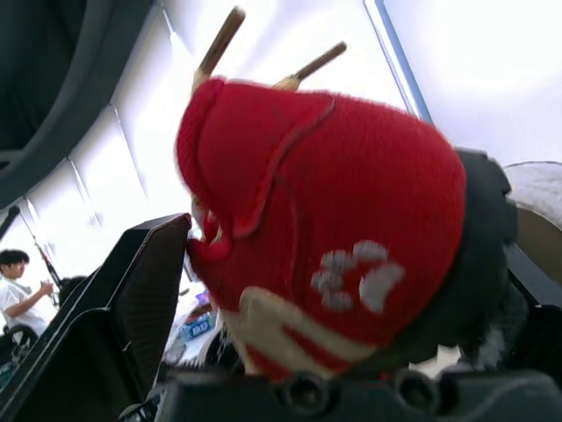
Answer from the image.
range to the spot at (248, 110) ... 80 mm
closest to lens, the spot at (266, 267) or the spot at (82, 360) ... the spot at (82, 360)
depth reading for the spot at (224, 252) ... 91 mm
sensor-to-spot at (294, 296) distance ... 81 mm
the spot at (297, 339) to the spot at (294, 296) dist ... 13 mm
